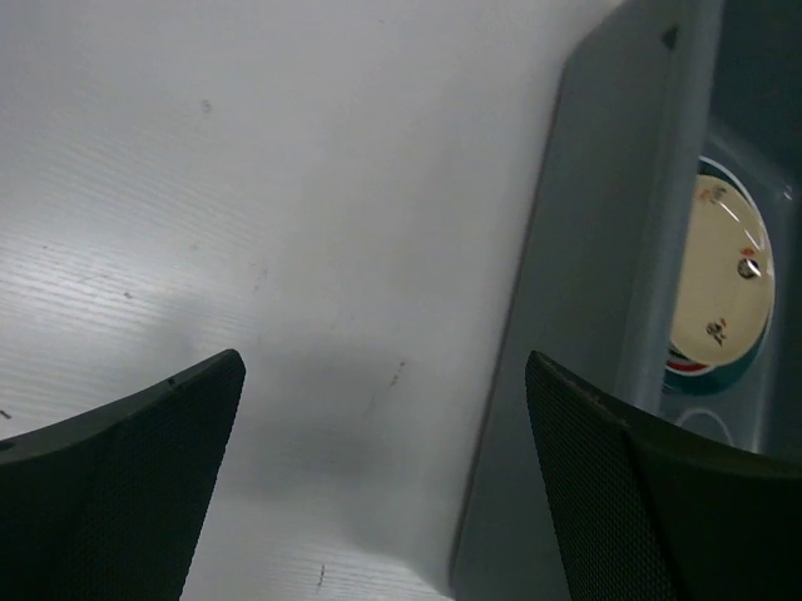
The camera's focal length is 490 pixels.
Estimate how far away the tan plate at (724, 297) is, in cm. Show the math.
Physical size ≈ 14.4 cm
Edge pixels: (714, 364), (742, 195)
Apparent size = √((742 − 714)² + (364 − 195)²) = 171 px
Depth = focal length × physical size / apparent size = 490 × 14.4 / 171 = 41.3 cm
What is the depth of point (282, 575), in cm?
28.5
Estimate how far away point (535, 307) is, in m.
0.322
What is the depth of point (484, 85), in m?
0.359
